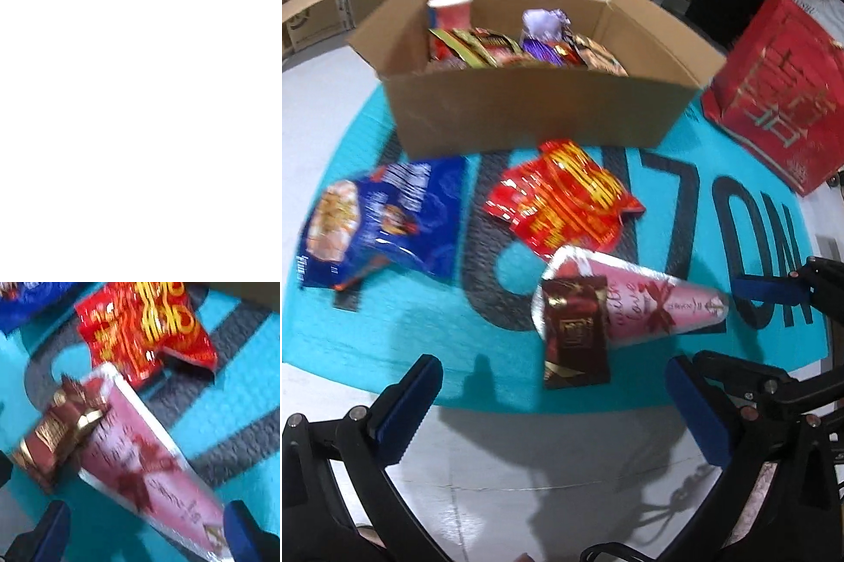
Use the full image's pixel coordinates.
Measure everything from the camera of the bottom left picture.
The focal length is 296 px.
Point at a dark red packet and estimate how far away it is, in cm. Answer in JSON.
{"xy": [58, 436], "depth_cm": 17.4}
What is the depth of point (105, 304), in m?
0.193
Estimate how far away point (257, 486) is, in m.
0.158
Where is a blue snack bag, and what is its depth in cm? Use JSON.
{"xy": [24, 283], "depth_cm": 19.9}
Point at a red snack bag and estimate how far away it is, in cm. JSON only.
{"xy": [143, 326], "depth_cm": 16.7}
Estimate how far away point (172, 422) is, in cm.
18.0
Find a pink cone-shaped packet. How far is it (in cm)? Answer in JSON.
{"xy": [149, 474], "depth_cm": 15.9}
